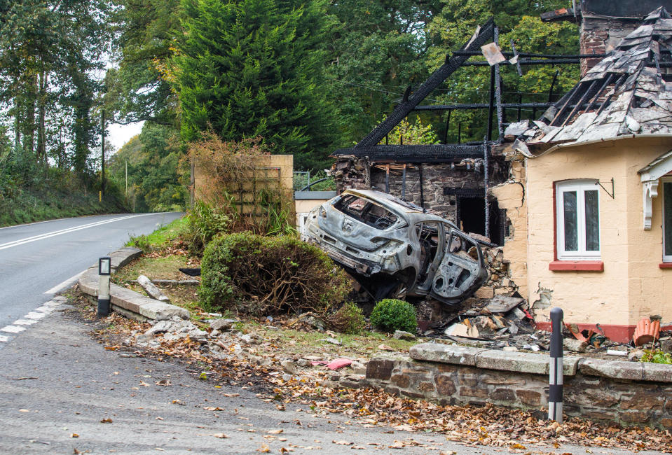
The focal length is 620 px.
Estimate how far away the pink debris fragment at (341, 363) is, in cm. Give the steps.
Opposite edges: (327, 367), (351, 360)
Physical size ≈ 29.6 cm
Size in the image = √((351 − 327)² + (367 − 360)²) = 25 px
Distance = focal length × physical size / size in the image = 620 × 29.6 / 25 = 734.1 cm
